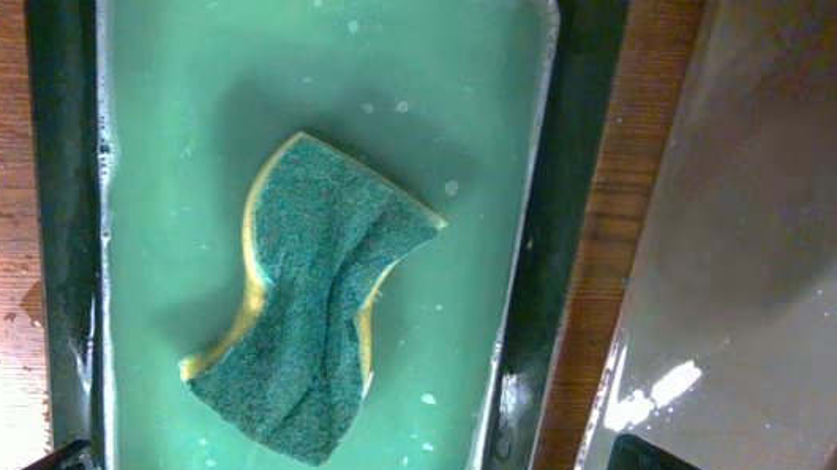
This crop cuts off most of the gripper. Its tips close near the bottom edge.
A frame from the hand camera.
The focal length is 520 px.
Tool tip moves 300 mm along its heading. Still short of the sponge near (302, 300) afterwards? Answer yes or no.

no

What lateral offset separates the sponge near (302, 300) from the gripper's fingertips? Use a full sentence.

Lining my fingers up with the sponge near (302, 300) takes a sideways move of 22 mm left.

